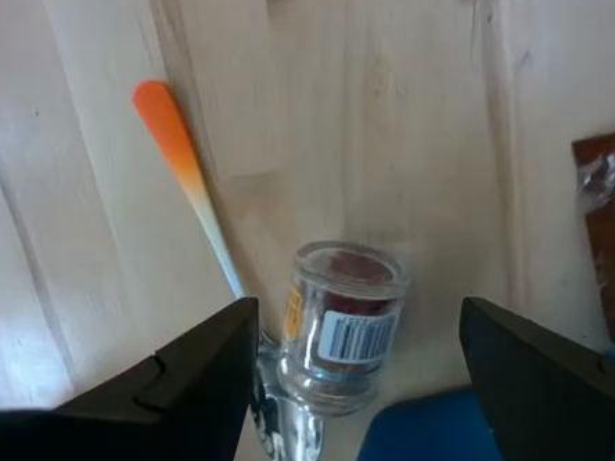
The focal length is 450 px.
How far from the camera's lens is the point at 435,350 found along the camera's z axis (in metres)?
0.183

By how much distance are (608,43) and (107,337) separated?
0.773 feet

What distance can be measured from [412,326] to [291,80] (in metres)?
0.107

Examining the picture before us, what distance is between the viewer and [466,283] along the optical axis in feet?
0.565

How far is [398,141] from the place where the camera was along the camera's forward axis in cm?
16.3

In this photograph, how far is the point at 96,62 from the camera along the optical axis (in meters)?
0.179

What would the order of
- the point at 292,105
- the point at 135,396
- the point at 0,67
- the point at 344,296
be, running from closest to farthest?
the point at 135,396, the point at 344,296, the point at 292,105, the point at 0,67

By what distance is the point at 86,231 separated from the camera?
0.203 meters

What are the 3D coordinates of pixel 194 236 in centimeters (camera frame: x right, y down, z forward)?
(-4.8, 0.2, 19.2)

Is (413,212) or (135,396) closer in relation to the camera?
(135,396)

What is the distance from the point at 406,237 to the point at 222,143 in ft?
0.265

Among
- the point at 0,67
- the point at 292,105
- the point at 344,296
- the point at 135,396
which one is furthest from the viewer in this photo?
the point at 0,67

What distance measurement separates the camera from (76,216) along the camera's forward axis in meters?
0.201

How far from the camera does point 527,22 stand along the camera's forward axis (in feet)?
0.472

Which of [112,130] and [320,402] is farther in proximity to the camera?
[112,130]

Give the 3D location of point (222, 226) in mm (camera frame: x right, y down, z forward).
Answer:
(-35, -2, 188)

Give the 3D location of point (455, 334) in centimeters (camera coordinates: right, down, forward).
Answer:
(6.0, 4.2, 17.9)

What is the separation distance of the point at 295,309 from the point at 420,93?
0.087 m

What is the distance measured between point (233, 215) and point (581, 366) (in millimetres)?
140

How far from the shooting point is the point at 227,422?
8.3 centimetres

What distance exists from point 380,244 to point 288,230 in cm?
3.7

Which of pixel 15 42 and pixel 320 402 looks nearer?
pixel 320 402

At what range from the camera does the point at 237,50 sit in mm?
166
